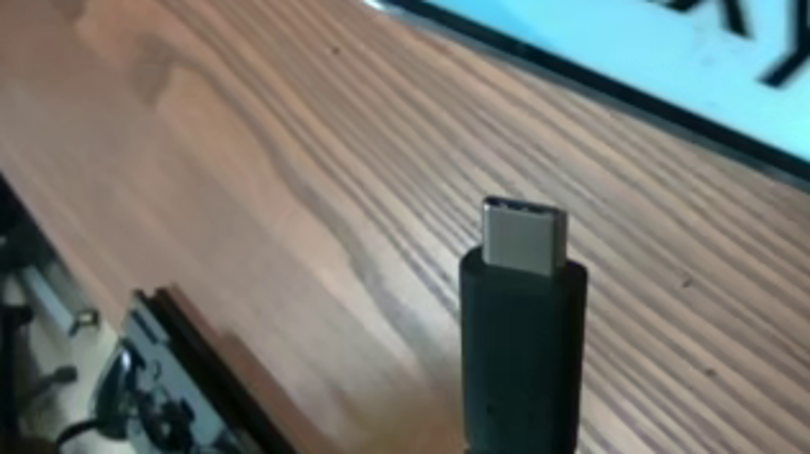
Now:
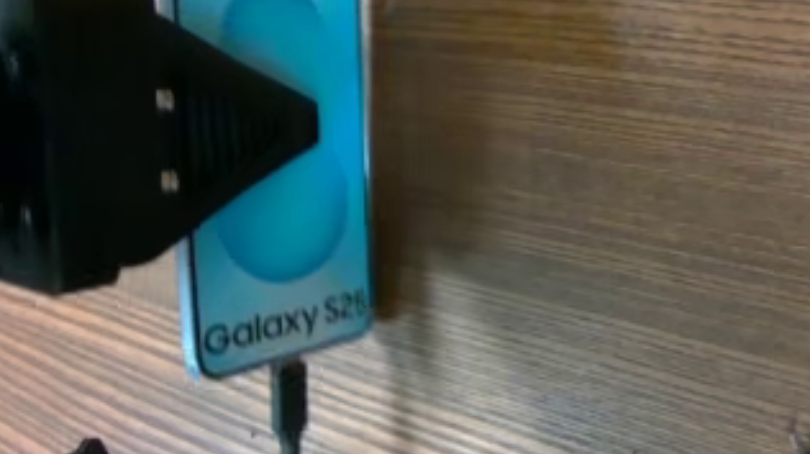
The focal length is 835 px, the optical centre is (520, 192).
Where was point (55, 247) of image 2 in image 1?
moved
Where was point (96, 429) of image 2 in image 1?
[475, 208]
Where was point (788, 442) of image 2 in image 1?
out of view
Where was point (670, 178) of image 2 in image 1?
out of view
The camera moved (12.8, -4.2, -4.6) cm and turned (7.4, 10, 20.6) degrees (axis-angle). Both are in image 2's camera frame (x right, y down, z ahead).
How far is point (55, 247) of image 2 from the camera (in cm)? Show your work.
In image 1: it moved, so can't triangulate
Estimated depth ≈ 17.6 cm
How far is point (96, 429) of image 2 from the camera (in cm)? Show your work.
In image 1: (475, 208)
Lens distortion: small
Corrected for the turn = (475, 208) rotated by (-7.4, -10, -20.6) degrees = (356, 358)
Shift in x = 356 − 96 = 260 px
Pixels from centre = 356 − 520 = -164 px
Depth = (focal length × move right − pixels from centre × move ahead) / shift = (835 × 12.8 − (-164) × (-4.6)) / 260 = (10688 − 754.4) / 260 = 9933.6 / 260 = 38.2 cm
